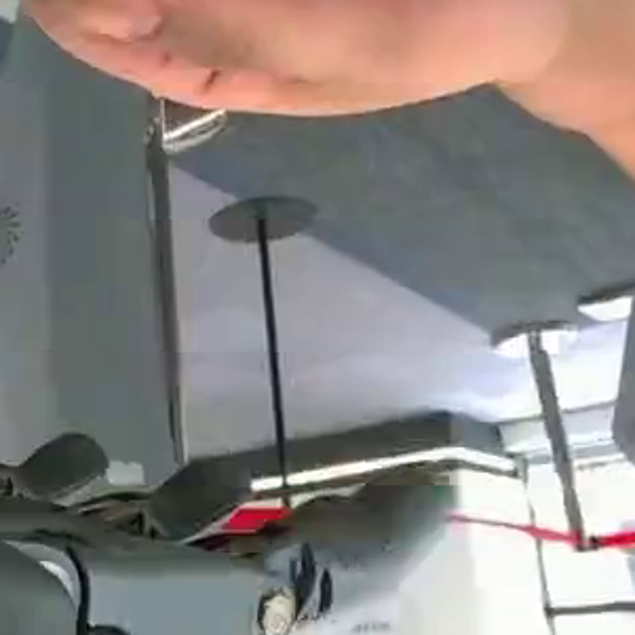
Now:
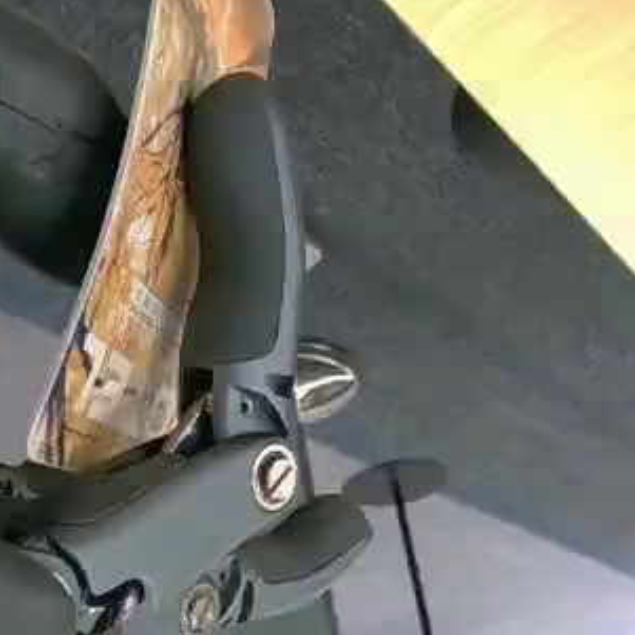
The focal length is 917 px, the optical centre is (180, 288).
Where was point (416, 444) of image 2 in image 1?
[285, 181]
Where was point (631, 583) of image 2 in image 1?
[474, 330]
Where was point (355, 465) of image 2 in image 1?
[222, 198]
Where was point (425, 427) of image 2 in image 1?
[293, 165]
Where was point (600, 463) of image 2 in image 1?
[457, 215]
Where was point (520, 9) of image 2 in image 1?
out of view
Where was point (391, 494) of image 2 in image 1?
[256, 231]
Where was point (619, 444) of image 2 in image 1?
[477, 197]
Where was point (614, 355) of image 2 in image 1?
[483, 107]
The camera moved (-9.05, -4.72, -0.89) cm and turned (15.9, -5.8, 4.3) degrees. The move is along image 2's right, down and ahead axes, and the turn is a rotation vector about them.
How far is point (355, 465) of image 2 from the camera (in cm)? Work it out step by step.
Match in image 1: (222, 198)
Lens distortion: small
With the camera's turn undone = (222, 198) rotated by (-15.9, 5.8, -4.3) degrees = (320, 448)
Shift in x = 320 − 355 = -35 px
Pixels from centre = 320 − 180 = 140 px
Depth = (focal length × move right − pixels from centre × move ahead) / shift = (917 × (-9.05) − 140 × (-0.89)) / (-35) = (-8298.85 − (-124.6)) / (-35) = -8174.25 / (-35) = 233.6 cm
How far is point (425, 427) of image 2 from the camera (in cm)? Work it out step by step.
Match in image 1: (293, 165)
Lens distortion: small
With the camera's turn undone = (293, 165) rotated by (-15.9, 5.8, -4.3) degrees = (389, 409)
Shift in x = 389 − 425 = -36 px
Pixels from centre = 389 − 180 = 209 px
Depth = (focal length × move right − pixels from centre × move ahead) / shift = (917 × (-9.05) − 209 × (-0.89)) / (-36) = (-8298.85 − (-186.01)) / (-36) = -8112.84 / (-36) = 225.4 cm
